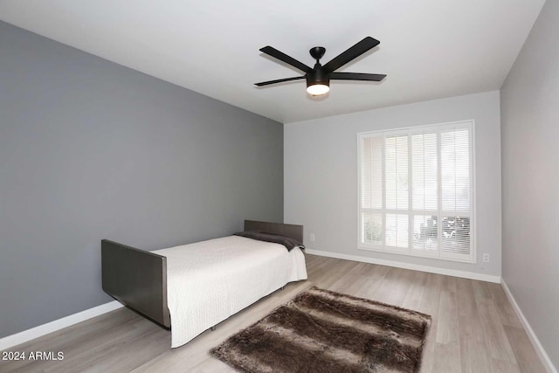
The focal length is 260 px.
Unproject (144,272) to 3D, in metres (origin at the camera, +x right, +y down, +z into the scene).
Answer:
(-1.11, 0.70, 2.11)

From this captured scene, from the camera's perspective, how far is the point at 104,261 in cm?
257

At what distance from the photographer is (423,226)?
13.0ft

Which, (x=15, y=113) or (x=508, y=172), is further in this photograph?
(x=508, y=172)

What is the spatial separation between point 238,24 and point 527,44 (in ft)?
8.19

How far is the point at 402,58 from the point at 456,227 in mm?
2551

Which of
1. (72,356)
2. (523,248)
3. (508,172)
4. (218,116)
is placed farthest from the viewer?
(218,116)

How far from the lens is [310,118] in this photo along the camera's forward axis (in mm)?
4930

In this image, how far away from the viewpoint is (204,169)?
3.71 metres

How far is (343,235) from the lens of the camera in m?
4.64

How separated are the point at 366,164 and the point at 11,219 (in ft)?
14.5

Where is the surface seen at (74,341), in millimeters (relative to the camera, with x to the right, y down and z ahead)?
(-1708, 1296, 2148)

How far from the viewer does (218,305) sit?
7.68 ft

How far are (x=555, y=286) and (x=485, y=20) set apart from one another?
200 cm

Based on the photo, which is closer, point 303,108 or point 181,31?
point 181,31

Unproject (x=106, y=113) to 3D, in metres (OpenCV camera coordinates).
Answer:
(-1.81, -0.76, 2.68)

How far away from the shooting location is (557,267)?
1655mm

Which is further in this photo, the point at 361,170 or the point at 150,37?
the point at 361,170

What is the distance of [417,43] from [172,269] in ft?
9.85

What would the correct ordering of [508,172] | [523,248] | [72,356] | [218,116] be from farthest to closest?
1. [218,116]
2. [508,172]
3. [523,248]
4. [72,356]

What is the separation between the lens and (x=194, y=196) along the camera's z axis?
3.55m

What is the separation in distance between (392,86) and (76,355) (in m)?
4.20

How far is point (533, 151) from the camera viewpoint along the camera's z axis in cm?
212
